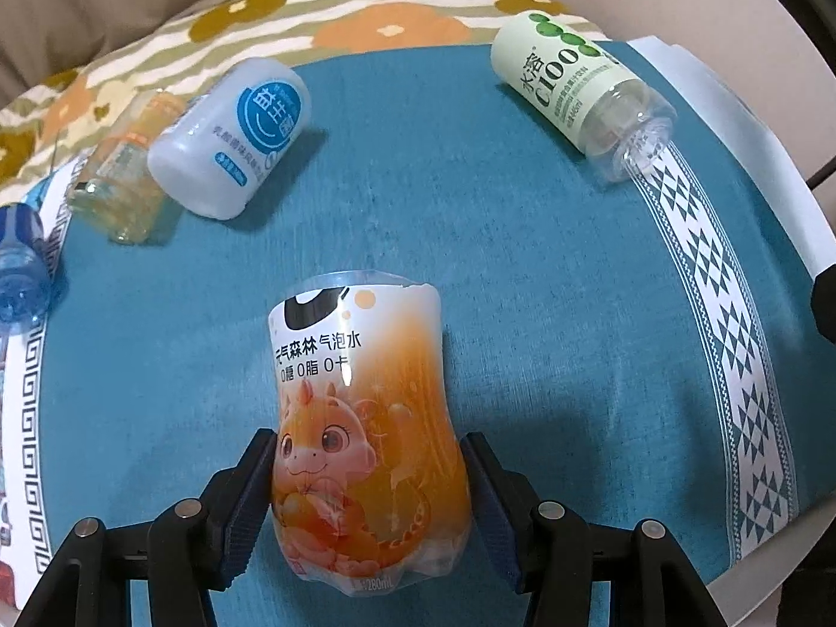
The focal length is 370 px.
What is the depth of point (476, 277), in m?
0.154
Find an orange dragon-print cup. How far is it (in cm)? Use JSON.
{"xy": [363, 431], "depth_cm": 8.3}
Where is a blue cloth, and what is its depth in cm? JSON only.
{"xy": [554, 312], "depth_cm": 14.6}
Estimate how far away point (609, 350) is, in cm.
13.8
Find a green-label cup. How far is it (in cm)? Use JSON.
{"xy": [578, 85], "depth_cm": 12.7}
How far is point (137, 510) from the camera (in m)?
0.139
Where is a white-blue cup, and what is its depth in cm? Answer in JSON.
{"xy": [233, 138], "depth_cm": 13.3}
